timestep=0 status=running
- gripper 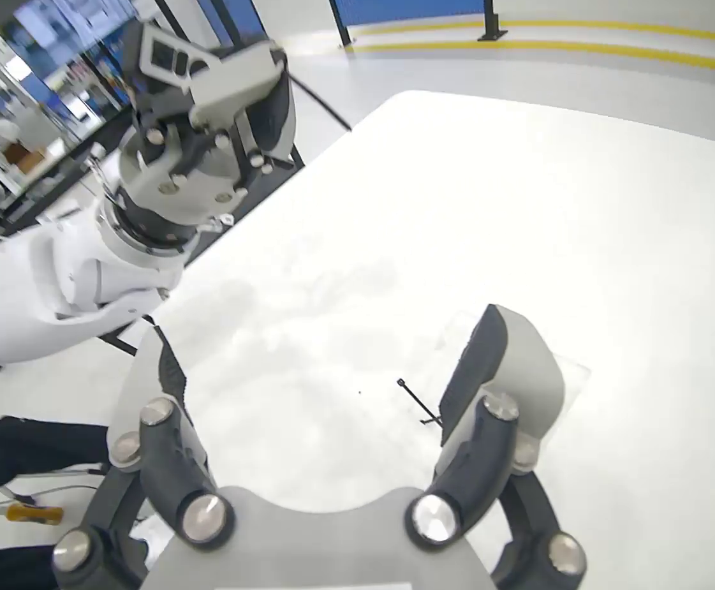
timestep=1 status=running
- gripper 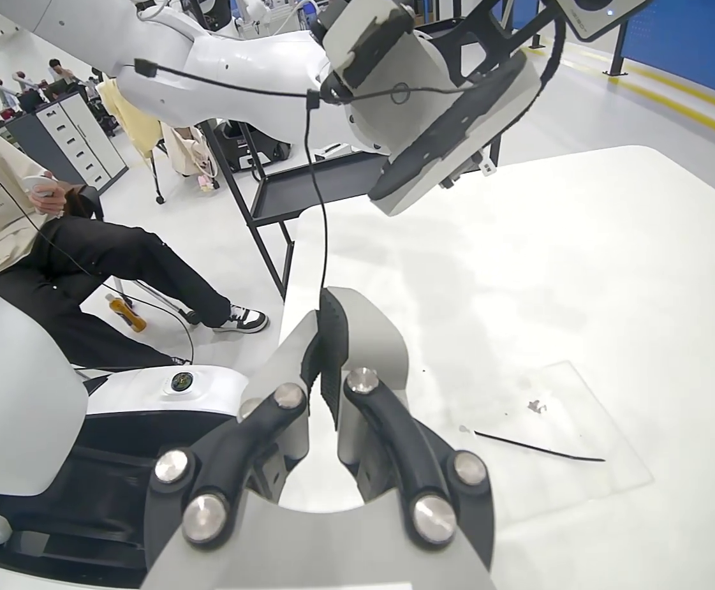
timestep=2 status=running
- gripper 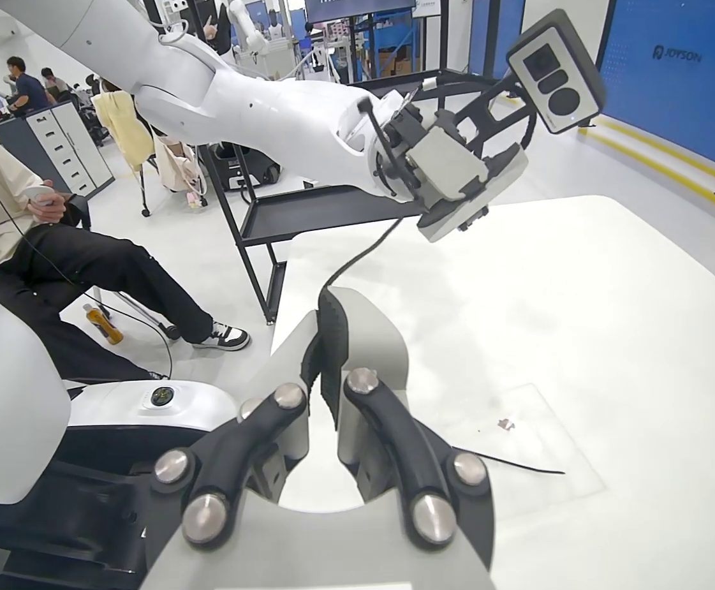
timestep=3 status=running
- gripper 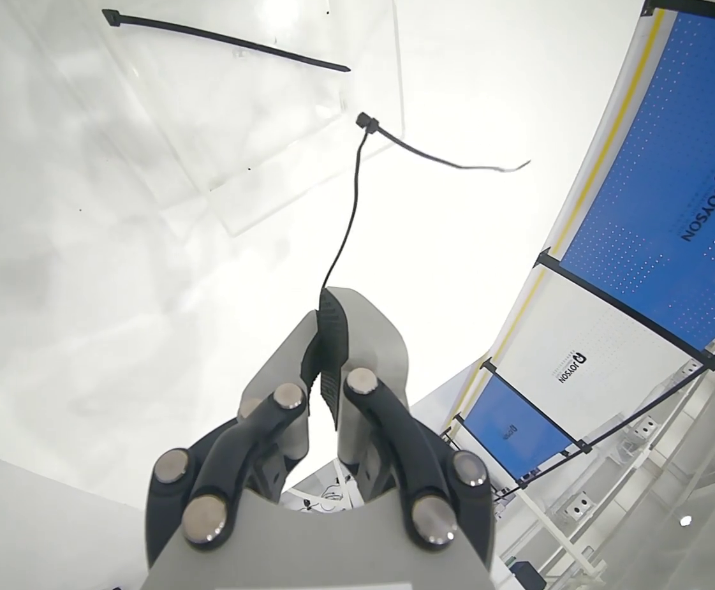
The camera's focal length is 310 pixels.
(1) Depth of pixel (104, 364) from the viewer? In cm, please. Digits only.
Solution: 17.1
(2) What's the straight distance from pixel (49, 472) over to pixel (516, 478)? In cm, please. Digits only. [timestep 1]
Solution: 46.9
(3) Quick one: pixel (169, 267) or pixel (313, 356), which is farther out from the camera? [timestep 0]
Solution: pixel (313, 356)
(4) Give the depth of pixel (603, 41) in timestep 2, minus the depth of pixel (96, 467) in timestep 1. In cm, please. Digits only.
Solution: 97.7
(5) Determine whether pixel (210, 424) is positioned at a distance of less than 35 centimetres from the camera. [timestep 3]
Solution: Yes.
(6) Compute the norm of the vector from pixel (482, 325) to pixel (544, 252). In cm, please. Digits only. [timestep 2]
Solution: 17.0
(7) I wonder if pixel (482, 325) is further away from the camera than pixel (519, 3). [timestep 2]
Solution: No.
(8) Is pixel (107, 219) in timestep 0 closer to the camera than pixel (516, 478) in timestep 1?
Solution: Yes.
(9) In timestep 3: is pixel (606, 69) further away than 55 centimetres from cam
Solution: No.
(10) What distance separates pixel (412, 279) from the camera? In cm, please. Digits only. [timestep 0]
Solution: 33.5
